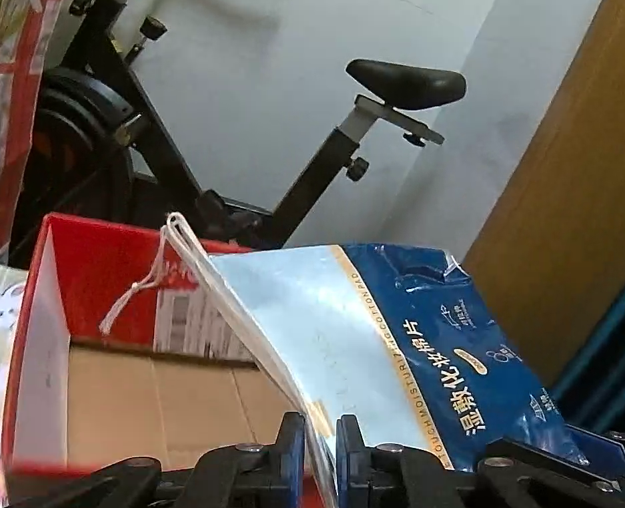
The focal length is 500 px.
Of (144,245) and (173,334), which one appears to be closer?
(144,245)

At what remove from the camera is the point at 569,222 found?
759 millimetres

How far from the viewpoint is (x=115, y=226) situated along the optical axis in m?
0.36

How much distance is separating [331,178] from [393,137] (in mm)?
347

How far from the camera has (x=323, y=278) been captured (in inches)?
7.61

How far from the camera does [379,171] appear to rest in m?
1.34

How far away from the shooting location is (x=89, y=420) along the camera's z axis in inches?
13.27

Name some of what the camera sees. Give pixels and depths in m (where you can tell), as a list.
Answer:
- white cord [211,277]
- open red cardboard box [38,336]
- black exercise bike [150,133]: 1.007 m

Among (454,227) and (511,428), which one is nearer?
(511,428)

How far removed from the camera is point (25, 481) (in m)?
0.17

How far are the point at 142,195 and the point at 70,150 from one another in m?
0.20

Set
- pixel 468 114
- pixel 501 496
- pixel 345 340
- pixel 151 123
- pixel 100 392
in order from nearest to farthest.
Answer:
pixel 501 496
pixel 345 340
pixel 100 392
pixel 151 123
pixel 468 114

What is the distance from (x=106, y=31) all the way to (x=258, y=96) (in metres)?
0.45

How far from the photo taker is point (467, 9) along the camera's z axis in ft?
3.80

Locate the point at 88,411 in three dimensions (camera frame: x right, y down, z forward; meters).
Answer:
(-0.174, 0.117, 0.344)

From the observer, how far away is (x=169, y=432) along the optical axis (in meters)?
0.36

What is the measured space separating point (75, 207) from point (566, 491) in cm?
114.0

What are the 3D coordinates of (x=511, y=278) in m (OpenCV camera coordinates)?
(0.339, 0.036, 0.807)
